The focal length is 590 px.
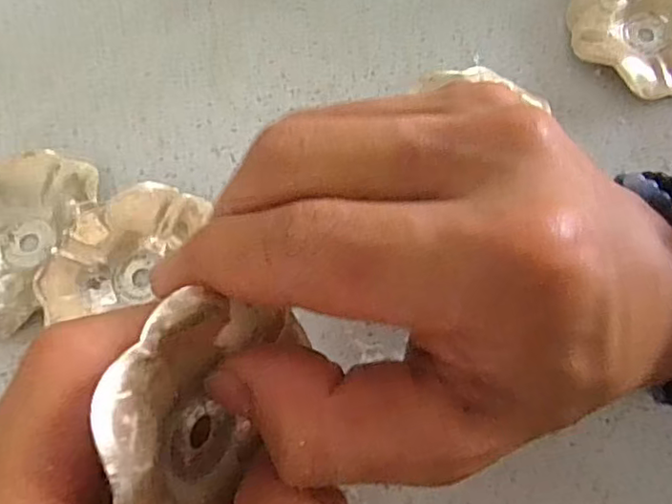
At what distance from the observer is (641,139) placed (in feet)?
0.722

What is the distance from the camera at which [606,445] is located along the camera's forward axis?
19.5 centimetres

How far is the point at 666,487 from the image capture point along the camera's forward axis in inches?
7.45

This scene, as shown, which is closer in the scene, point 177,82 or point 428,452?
point 428,452

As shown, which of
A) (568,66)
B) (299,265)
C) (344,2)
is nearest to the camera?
(299,265)

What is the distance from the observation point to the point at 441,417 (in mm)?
123

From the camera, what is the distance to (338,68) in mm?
251

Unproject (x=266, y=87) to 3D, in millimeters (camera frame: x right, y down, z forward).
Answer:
(-28, -72, 253)

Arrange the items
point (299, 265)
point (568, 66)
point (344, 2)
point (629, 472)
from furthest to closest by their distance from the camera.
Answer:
1. point (344, 2)
2. point (568, 66)
3. point (629, 472)
4. point (299, 265)

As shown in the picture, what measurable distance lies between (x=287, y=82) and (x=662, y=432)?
0.196 meters

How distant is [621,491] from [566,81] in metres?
0.154

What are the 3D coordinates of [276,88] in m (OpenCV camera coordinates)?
(-0.024, -0.071, 0.253)

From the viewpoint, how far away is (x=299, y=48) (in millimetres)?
256

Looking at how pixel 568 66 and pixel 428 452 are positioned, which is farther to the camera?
pixel 568 66

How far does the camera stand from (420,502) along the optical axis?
0.660 feet

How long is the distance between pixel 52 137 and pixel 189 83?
0.190 ft

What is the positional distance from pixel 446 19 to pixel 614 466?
0.187m

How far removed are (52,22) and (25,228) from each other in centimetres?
9.9

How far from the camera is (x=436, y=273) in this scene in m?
0.102

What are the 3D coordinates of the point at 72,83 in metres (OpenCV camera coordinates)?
(-0.111, -0.075, 0.269)

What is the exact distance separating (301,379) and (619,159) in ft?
0.541

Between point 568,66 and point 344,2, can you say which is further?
point 344,2

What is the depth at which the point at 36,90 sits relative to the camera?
0.270 metres
